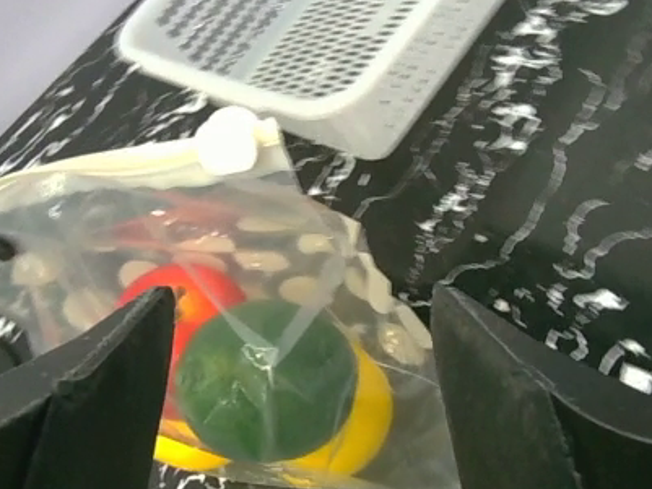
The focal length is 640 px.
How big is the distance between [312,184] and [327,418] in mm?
257

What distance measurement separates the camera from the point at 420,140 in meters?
0.461

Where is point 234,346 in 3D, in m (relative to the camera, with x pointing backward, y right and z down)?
(-0.237, -0.034, 0.038)

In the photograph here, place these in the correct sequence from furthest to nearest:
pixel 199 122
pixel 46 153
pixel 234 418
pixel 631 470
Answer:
pixel 46 153
pixel 199 122
pixel 234 418
pixel 631 470

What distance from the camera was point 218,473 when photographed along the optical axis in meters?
0.383

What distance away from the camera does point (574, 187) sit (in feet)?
1.292

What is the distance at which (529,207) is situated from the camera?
399 mm

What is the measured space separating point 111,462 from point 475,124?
0.393 m

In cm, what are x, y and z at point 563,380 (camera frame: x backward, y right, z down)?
(-9.1, 3.3, 1.9)

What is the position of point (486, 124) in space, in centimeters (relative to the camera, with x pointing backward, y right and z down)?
(-44.6, 11.3, -8.4)

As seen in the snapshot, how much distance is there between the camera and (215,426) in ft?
0.782

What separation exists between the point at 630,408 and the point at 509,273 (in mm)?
310

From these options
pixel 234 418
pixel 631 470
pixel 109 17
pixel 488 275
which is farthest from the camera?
pixel 109 17

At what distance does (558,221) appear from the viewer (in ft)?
1.269

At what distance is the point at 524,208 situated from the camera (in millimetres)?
400

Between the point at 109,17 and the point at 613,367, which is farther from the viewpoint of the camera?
the point at 109,17

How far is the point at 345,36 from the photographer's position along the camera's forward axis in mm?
548

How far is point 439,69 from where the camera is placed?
0.450 m

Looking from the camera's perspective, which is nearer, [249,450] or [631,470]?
[631,470]

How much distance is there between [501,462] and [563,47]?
1.375ft

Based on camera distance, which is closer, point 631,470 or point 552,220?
point 631,470

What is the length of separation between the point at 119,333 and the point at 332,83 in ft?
1.442

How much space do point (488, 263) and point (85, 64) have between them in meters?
0.547
